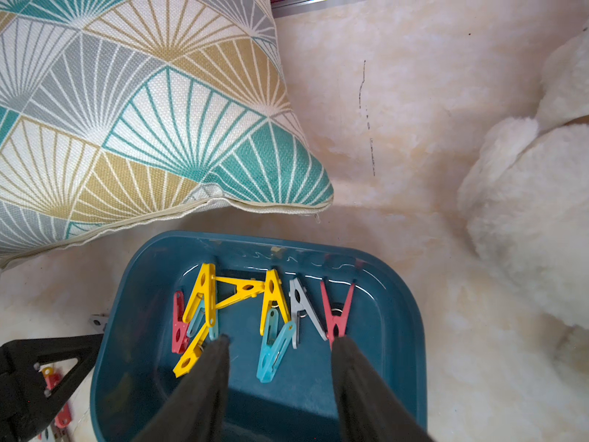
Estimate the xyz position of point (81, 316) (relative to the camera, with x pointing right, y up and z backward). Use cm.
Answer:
(-26.6, -11.1, -28.8)

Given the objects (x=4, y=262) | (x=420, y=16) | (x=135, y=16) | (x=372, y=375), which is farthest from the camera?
(x=420, y=16)

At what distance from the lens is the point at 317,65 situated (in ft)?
1.07

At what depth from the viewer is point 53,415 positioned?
180 mm

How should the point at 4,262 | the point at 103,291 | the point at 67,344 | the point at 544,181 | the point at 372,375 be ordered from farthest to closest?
the point at 103,291 > the point at 4,262 > the point at 67,344 > the point at 544,181 > the point at 372,375

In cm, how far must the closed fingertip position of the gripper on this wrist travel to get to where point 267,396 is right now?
16.1

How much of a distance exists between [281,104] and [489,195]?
147 mm

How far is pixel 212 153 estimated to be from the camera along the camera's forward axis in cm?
16.4

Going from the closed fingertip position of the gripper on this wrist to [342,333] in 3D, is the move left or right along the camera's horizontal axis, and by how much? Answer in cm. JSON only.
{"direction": "right", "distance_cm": 4.7}

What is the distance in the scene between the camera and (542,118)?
0.19m

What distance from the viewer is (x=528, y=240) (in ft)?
0.47

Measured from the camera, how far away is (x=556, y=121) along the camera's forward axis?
18.1cm

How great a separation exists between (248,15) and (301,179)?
0.15 m

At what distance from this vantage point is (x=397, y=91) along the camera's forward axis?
292mm

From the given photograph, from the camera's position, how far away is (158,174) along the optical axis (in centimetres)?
18.0

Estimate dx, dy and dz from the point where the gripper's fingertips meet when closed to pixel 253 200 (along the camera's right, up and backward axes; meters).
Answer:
(-0.025, 0.064, -0.092)

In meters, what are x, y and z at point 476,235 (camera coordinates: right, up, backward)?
(0.119, -0.009, -0.173)

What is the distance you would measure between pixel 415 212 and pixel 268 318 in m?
0.17

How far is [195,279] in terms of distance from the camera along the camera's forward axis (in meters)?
0.27

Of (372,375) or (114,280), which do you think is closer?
(372,375)

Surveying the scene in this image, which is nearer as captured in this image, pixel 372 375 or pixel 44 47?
pixel 372 375

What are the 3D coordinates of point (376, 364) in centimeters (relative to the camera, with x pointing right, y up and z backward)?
(6.8, -11.2, -21.5)

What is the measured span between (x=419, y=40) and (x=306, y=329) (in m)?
0.34

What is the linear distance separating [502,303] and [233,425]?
0.25 metres

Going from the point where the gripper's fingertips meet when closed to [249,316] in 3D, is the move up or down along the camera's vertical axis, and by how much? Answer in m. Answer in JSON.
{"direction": "down", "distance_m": 0.040}

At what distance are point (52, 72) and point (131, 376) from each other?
243 mm

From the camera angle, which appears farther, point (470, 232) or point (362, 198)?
point (362, 198)
